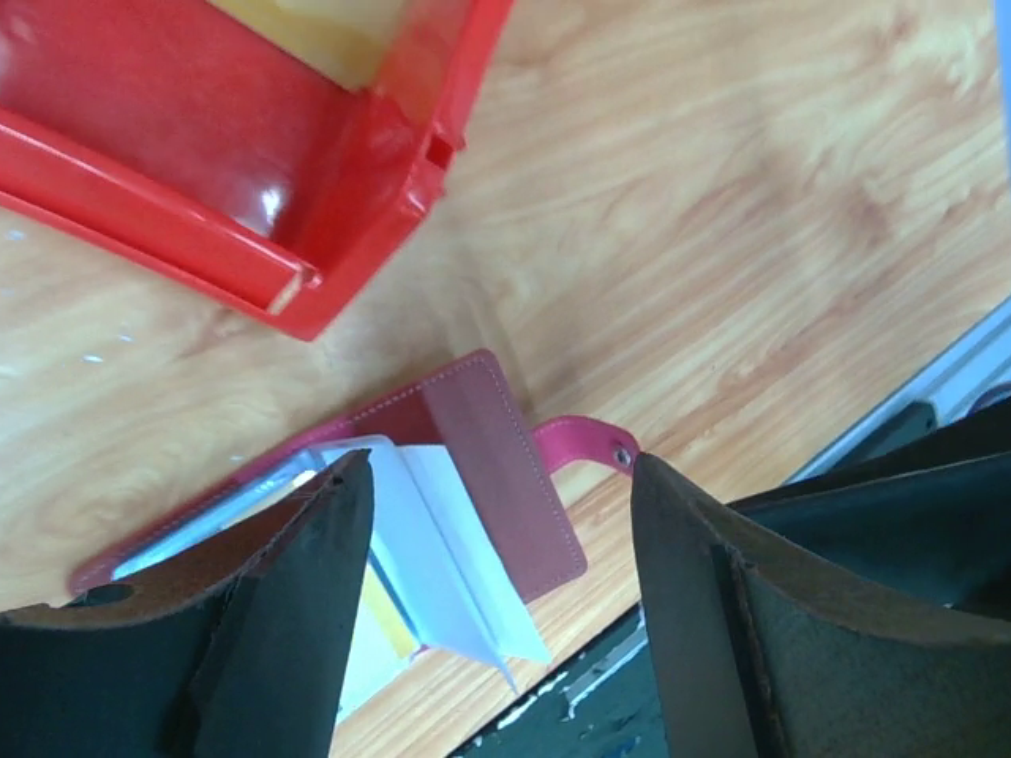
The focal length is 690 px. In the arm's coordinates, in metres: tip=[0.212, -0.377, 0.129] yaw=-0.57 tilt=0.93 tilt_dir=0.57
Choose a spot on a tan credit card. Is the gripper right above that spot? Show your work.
Tan credit card: at (334, 32)
Going straight down, the gripper lands at: (350, 413)
Offset right in the image: about -0.006 m
Offset up in the image: about 0.130 m
Image right, in the arm's axes = (cos(yaw), sin(yaw)) = (cos(-0.57), sin(-0.57)) = (0.842, -0.540)
Image up, in the arm's axes = (-sin(yaw), cos(yaw)) = (0.540, 0.842)
Move = offset right * image right + offset up * image up = -0.006 * (0.842, -0.540) + 0.130 * (0.540, 0.842) = (0.065, 0.113) m
Target = tip + move = (0.212, -0.377) + (0.065, 0.113) = (0.277, -0.264) m
Length of the move = sqrt(0.065^2 + 0.113^2) = 0.130 m
Lined up (within 0.02 m)? 0.130 >= 0.02, so no
